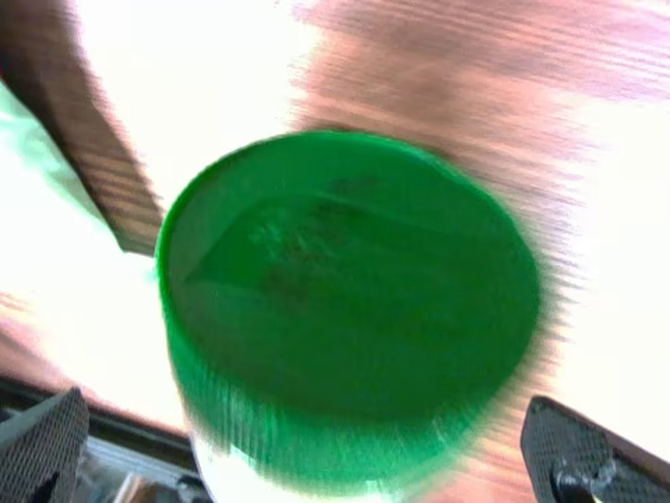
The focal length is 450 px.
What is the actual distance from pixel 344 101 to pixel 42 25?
2.75 inches

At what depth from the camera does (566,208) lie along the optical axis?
0.329ft

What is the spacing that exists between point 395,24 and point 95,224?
9.6 centimetres

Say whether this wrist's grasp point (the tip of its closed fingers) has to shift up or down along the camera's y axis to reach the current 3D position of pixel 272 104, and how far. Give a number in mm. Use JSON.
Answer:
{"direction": "up", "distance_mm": 67}

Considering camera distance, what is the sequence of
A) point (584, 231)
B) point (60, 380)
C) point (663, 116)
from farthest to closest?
point (60, 380), point (584, 231), point (663, 116)

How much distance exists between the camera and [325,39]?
0.085m

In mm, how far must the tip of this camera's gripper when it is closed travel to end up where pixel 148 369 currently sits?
156

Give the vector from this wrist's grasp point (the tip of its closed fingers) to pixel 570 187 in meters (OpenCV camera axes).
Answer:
(0.055, -0.048, 0.002)

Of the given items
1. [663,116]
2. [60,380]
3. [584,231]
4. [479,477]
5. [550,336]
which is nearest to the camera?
[663,116]

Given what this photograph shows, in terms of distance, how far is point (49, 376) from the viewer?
0.273 metres

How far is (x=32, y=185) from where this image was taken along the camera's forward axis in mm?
103

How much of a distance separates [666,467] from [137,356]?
8.17 inches

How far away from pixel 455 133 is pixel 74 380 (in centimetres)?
27.3

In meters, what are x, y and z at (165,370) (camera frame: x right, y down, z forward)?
(-0.084, 0.059, 0.217)

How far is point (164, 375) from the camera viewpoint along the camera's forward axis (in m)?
0.222

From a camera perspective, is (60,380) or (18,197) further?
(60,380)

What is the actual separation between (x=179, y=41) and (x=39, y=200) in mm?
54

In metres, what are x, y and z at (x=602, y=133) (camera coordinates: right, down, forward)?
(0.049, -0.022, 0.087)

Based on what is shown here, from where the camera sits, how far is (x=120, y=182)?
12.7 centimetres

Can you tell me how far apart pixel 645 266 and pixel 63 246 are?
147mm

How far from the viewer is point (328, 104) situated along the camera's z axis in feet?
0.311

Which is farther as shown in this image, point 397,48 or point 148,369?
point 148,369

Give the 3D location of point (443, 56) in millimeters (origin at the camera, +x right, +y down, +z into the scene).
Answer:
(19, -35, 83)

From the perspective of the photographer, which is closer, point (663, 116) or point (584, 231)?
point (663, 116)

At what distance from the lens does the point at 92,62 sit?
0.100 m

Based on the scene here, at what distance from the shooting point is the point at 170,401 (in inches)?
9.71

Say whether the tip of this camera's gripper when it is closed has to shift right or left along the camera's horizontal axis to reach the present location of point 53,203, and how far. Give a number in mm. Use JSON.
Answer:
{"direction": "left", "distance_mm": 64}
